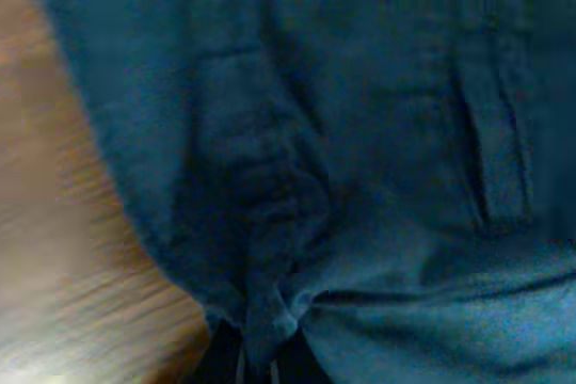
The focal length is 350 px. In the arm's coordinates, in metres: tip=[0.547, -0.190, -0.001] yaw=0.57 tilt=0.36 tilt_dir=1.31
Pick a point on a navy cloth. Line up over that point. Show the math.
Navy cloth: pixel (270, 244)
Spot straight below the gripper: (247, 293)
Error right in the image ≈ 0.008 m
Error up in the image ≈ 0.013 m
Image right, in the arm's axes = (cos(yaw), sin(yaw)) = (cos(0.57), sin(0.57)) = (0.842, 0.540)
Image up, in the arm's axes = (-sin(yaw), cos(yaw)) = (-0.540, 0.842)
Move = error right × image right + error up × image up = 0.008 × (0.842, 0.540) + 0.013 × (-0.540, 0.842) = (0.000, 0.015) m
New position = tip + move = (0.547, -0.190) + (0.000, 0.015) = (0.547, -0.175) m
Distance to move = √(0.000² + 0.015²) = 0.015 m
Lined up before moving (within 0.02 m)? 0.015 < 0.02, so yes
